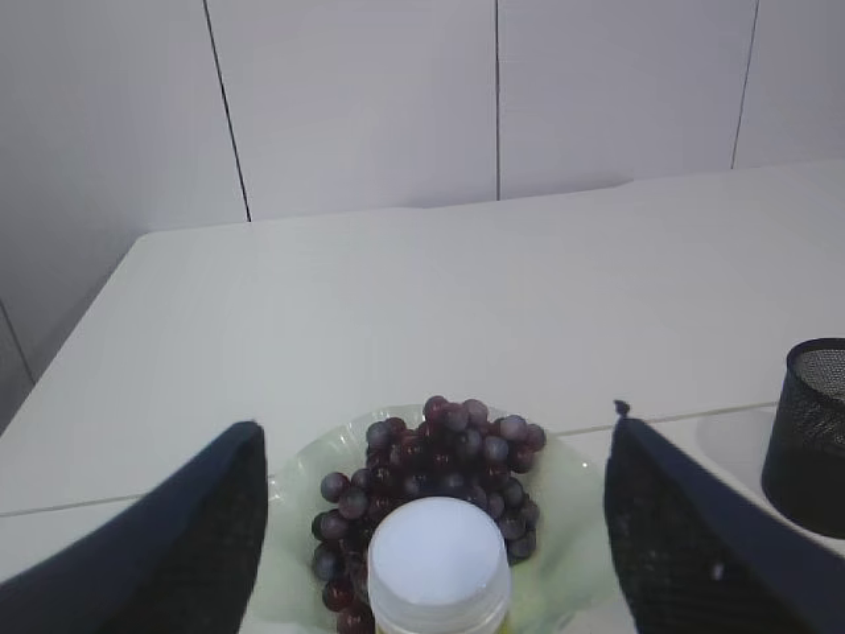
The lateral offset of the wavy-edged light green plate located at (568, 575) from the gripper fingertips is 8.1 cm to the right.
For the fingers to point right at the wavy-edged light green plate, the wrist-cam view says move down.
In the gripper's forward direction, the gap from the tips to the wavy-edged light green plate measures 19.8 cm.
For the fingertips to be even with the white cap, the arm must advance 3.7 cm.
The TCP, moving up or down in the tool frame to center on the white cap, needs to go 6.3 cm down.
